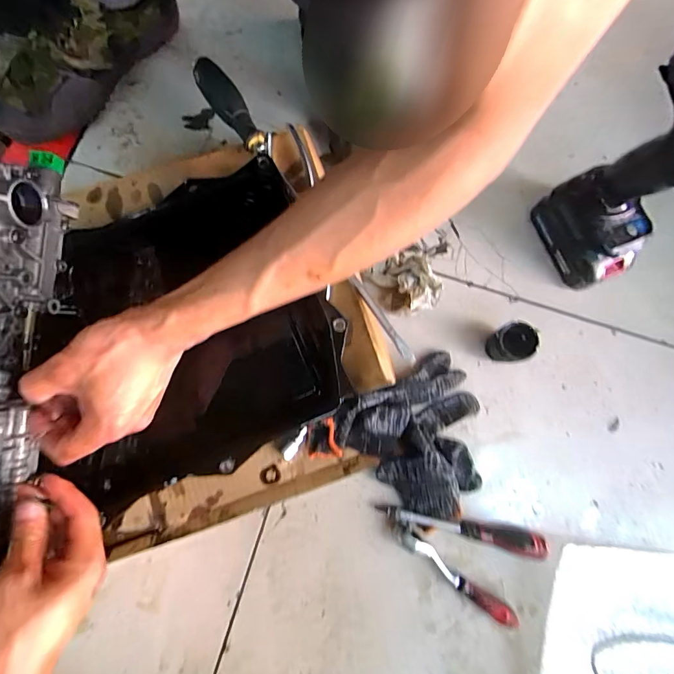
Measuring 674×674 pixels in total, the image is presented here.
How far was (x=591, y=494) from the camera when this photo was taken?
39.7 centimetres

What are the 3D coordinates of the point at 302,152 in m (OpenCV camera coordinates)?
(-0.036, -0.194, 0.422)

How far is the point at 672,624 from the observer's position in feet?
1.23

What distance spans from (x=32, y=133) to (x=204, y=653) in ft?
1.82

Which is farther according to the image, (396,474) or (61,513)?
(396,474)

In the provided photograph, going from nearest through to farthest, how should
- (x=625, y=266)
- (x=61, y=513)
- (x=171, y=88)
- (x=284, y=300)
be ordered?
(x=284, y=300) → (x=61, y=513) → (x=625, y=266) → (x=171, y=88)

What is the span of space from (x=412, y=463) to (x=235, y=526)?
0.19m

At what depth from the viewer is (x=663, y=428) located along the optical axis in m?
0.40

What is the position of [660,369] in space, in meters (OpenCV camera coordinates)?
(0.336, 0.034, 0.414)

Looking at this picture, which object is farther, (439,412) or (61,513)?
(439,412)

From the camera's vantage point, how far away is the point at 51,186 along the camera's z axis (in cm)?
35.7

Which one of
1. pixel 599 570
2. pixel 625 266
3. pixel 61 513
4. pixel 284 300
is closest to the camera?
pixel 284 300

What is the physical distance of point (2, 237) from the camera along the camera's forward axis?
31.7cm

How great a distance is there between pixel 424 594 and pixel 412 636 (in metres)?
0.04

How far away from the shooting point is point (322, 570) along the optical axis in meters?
0.40

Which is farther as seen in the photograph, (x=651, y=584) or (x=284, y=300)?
(x=651, y=584)

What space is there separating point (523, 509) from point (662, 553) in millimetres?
127

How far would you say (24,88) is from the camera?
42.6 cm

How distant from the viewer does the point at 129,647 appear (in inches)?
15.17

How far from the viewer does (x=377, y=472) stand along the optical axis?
1.328 feet

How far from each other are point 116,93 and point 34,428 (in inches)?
15.87

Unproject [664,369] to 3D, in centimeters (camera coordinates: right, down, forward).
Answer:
(34.1, 3.4, 41.5)

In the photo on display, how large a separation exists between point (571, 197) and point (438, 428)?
0.27 m
